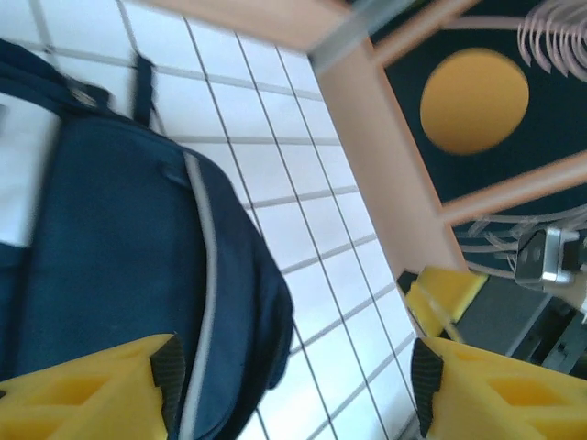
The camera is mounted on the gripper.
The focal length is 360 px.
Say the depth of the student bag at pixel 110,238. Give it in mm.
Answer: ~258 mm.
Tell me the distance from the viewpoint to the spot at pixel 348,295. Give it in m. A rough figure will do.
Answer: ~0.59 m.
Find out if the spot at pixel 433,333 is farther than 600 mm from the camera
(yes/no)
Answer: No.
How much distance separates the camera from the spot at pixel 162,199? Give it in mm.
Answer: ~301 mm.
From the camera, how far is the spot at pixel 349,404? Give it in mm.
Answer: ~508 mm.
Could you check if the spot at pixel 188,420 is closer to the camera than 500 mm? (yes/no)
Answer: Yes.
